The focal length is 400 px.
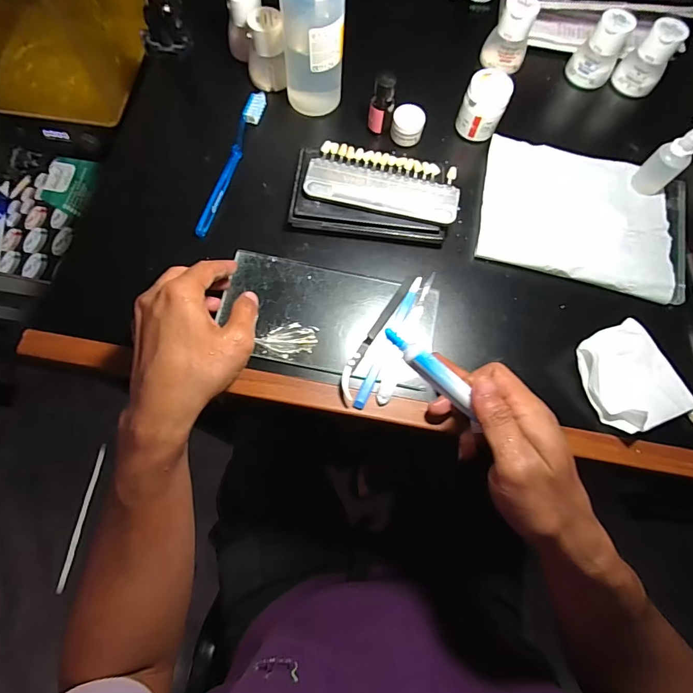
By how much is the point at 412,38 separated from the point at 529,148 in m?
0.207

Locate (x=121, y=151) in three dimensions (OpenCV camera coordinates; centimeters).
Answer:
(-27.0, -23.3, 47.7)

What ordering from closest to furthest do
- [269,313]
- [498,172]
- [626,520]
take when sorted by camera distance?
[269,313] → [498,172] → [626,520]

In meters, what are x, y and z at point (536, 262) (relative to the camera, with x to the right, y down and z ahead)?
(0.186, -0.082, 0.398)

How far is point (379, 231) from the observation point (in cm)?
40.4

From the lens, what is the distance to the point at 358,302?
1.256 ft

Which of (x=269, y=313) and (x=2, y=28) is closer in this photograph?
(x=269, y=313)

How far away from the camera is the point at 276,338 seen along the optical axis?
0.365 m

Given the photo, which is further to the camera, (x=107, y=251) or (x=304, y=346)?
(x=107, y=251)

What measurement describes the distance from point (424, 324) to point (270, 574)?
0.397 m

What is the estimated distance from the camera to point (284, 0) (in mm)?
365

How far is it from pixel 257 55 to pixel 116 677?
22.69 inches

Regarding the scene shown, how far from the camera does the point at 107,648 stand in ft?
0.898

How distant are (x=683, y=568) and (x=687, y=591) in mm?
57

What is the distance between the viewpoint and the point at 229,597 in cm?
53.0

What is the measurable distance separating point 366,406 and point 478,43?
462mm

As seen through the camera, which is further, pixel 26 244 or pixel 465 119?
pixel 26 244

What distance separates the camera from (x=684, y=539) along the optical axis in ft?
3.217

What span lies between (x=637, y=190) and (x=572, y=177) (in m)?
0.068

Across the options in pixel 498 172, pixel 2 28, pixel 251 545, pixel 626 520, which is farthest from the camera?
pixel 626 520

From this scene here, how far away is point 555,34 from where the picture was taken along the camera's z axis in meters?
0.510

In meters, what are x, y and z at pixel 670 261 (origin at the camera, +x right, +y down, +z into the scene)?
(0.319, -0.084, 0.405)

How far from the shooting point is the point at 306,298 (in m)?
0.382
